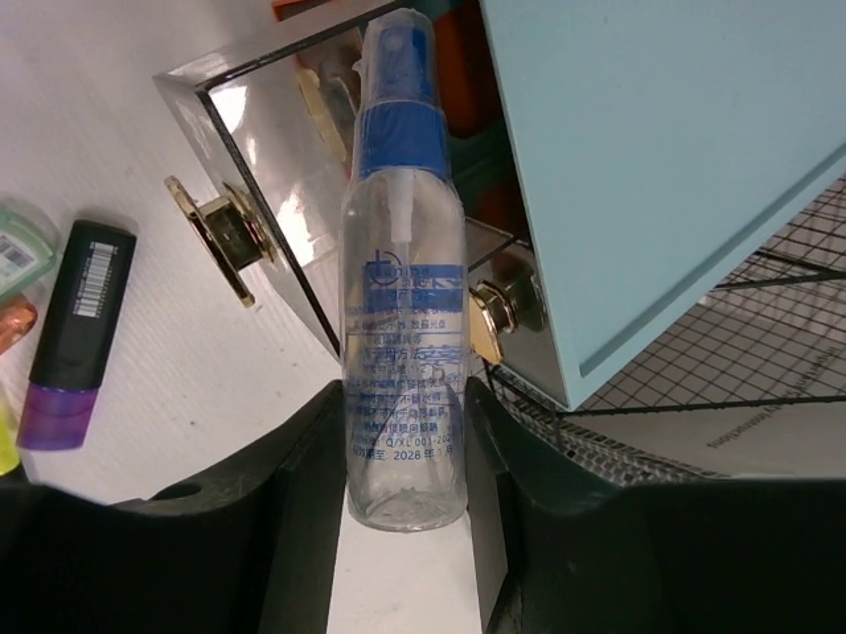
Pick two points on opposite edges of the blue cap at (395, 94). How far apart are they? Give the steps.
Actual span ≈ 1.9 cm
Edges: (362, 94), (435, 94)
Apparent span = 435 - 362 = 73 px
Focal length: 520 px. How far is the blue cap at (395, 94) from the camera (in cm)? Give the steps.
Depth = focal length * actual span / apparent span = 520 * 1.9 / 73 = 13.5 cm
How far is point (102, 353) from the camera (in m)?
0.230
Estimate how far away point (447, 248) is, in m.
0.129
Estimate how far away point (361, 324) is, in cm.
12.7
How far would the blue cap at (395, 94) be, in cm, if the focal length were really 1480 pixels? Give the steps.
Depth = focal length * actual span / apparent span = 1480 * 1.9 / 73 = 38.5 cm
